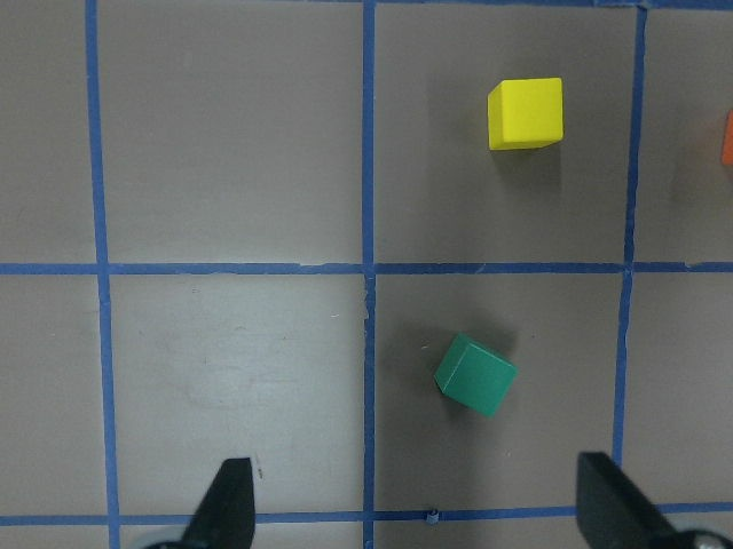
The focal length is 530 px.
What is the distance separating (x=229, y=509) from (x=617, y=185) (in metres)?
0.470

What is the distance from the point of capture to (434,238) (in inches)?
19.16

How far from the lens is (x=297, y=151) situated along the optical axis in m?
0.474

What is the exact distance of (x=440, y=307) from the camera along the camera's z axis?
49.3 cm

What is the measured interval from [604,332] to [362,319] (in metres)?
0.229

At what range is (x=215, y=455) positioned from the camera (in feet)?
1.637

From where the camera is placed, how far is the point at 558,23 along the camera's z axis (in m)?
0.472

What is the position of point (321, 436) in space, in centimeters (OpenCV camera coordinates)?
(-4.6, 15.1, 50.1)

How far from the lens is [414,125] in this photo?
1.561ft

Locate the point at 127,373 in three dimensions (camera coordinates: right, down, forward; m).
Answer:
(-0.222, 0.089, 0.488)

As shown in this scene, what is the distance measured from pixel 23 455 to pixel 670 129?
26.35 inches

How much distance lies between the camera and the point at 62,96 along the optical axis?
461 millimetres

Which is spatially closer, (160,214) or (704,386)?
(160,214)

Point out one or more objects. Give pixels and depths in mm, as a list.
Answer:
- green cube [477,374]: 449 mm

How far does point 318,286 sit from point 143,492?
0.256 meters

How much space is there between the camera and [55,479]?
495mm

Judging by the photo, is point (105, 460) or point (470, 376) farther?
point (105, 460)
